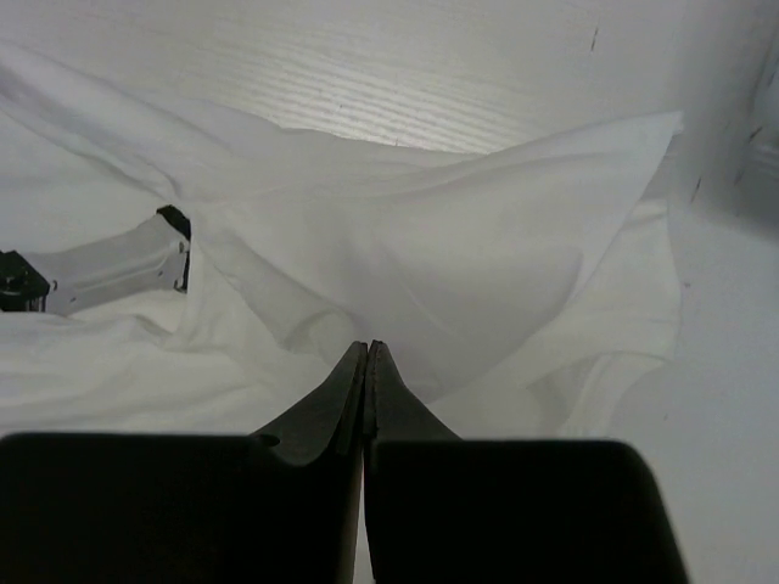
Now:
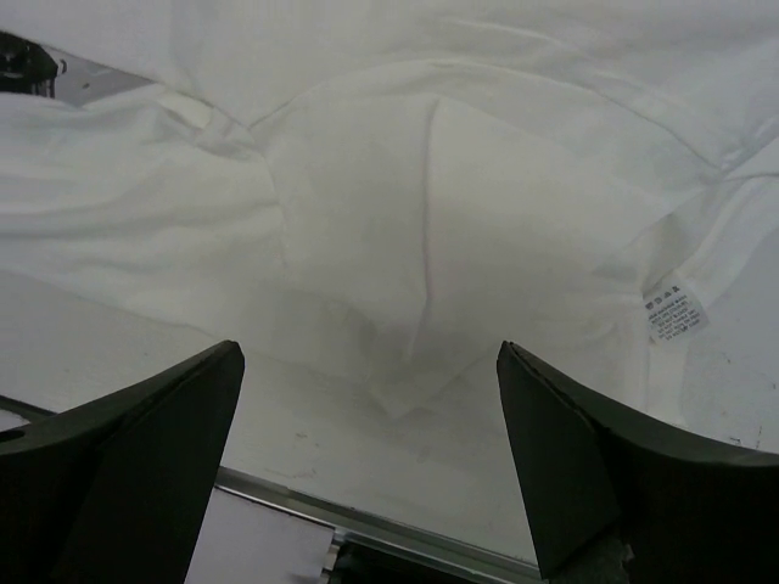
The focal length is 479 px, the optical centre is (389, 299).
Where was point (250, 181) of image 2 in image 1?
[211, 370]
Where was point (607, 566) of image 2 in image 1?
on the gripper
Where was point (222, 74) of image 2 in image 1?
[188, 289]
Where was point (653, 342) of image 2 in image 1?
hidden
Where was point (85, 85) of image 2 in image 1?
[72, 299]
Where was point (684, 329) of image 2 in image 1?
hidden
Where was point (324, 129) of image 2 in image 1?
[272, 328]
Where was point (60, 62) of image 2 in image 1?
[52, 282]
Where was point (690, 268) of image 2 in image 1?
[575, 421]
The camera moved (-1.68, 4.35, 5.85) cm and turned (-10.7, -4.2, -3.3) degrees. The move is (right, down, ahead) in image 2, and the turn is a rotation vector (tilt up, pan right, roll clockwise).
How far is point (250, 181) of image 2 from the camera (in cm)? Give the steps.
In image 1: (211, 370)
Lens distortion: small
With the camera's turn undone = (211, 370) rotated by (10.7, 4.2, 3.3) degrees = (250, 270)
Shift in y = 270 - 181 = 89 px
Pixels from centre = 270 - 299 = -29 px
Depth = (focal length × move down - pixels from centre × move ahead) / shift = (479 × 4.35 - (-29) × 5.85) / 89 = (2083.65 - (-169.65)) / 89 = 2253.3 / 89 = 25.3 cm
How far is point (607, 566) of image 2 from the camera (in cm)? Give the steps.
In image 1: it moves with the camera, so can't triangulate
Depth ≈ 7.8 cm
